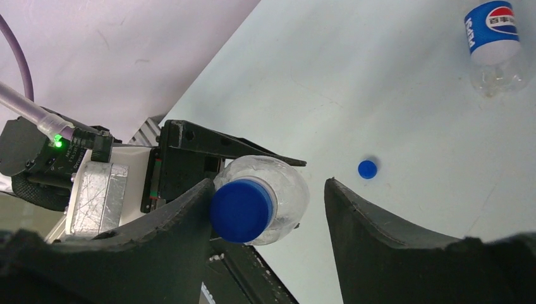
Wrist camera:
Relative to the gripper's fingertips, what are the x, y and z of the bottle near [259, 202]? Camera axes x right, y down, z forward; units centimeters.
(-0.4, 0.6, -2.1)
